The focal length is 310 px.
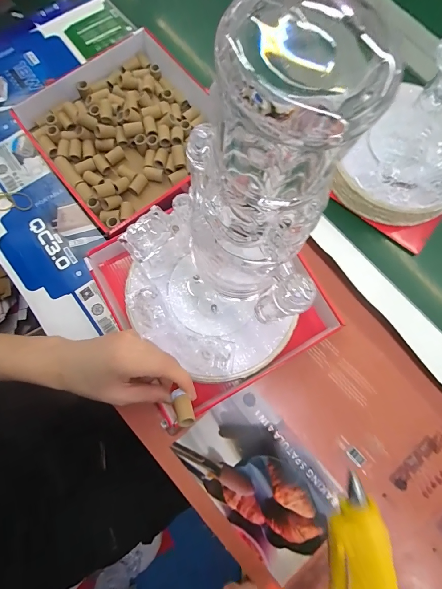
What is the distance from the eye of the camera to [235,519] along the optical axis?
365mm

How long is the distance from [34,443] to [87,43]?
618 millimetres

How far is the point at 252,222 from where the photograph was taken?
160 mm

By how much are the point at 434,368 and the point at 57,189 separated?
0.56m

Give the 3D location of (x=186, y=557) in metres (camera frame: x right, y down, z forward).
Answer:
(-0.105, 0.768, 0.903)

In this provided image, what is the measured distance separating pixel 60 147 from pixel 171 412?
15.48 inches

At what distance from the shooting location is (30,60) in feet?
1.56

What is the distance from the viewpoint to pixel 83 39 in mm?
487

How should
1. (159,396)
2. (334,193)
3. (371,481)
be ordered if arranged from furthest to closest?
(334,193), (371,481), (159,396)

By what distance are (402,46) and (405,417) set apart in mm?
662

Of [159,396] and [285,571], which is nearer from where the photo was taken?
[159,396]

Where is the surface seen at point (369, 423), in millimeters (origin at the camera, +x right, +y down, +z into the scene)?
(182, 159, 398)

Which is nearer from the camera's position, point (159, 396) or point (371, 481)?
point (159, 396)

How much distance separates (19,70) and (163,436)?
0.59 metres

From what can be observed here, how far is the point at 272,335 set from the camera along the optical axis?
362 mm

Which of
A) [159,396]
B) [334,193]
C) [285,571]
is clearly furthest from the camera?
[334,193]

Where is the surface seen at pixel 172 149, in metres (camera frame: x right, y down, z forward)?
(-0.070, -0.203, 0.428)

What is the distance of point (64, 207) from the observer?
425mm

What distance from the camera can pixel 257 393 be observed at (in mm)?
394

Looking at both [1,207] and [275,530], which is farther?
[1,207]

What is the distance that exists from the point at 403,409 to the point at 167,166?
44.0 centimetres

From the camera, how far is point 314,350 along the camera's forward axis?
1.361 ft

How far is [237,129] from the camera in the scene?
11.4 cm
